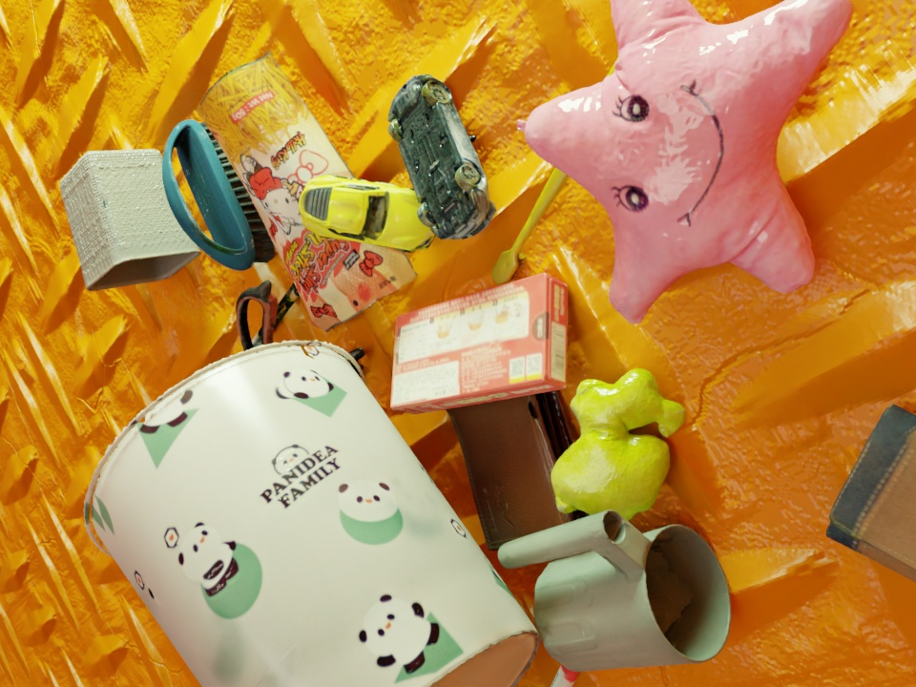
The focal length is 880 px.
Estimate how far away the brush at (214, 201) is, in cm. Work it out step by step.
Opposite edges: (171, 131), (251, 266)
Real size across the view ≈ 13.8 cm
Size in the image = sqrt((251 - 171)^2 + (266 - 131)^2) = 157 px
Depth = focal length * real size / size in the image = 880 * 13.8 / 157 = 77.4 cm
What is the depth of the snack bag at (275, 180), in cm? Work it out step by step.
Opposite edges: (229, 70), (371, 305)
Real size across the view ≈ 22.2 cm
Size in the image = sqrt((371 - 229)^2 + (305 - 70)^2) = 275 px
Depth = focal length * real size / size in the image = 880 * 22.2 / 275 = 71.0 cm
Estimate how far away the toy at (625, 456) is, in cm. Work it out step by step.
Opposite edges: (639, 368), (600, 512)
Real size across the view ≈ 9.7 cm
Size in the image = sqrt((639 - 600)^2 + (512 - 368)^2) = 149 px
Depth = focal length * real size / size in the image = 880 * 9.7 / 149 = 57.3 cm
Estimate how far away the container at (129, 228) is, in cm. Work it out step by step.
Opposite edges: (111, 150), (147, 282)
Real size across the view ≈ 13.4 cm
Size in the image = sqrt((147 - 111)^2 + (282 - 150)^2) = 137 px
Depth = focal length * real size / size in the image = 880 * 13.4 / 137 = 86.1 cm
